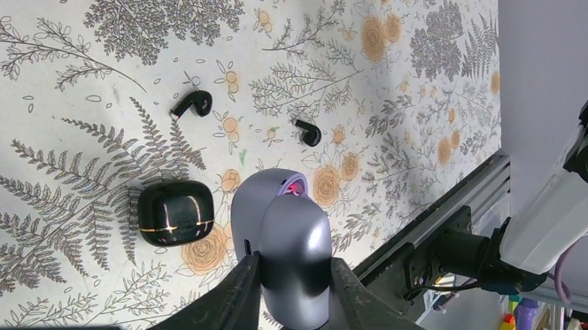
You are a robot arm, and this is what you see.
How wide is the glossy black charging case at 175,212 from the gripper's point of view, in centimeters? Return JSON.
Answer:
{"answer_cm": 5.1}
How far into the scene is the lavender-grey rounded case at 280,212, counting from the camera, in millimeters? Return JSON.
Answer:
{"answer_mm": 136}
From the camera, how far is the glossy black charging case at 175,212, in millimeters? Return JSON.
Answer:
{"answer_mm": 254}
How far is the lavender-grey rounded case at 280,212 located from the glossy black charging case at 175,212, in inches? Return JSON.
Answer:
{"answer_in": 5.5}
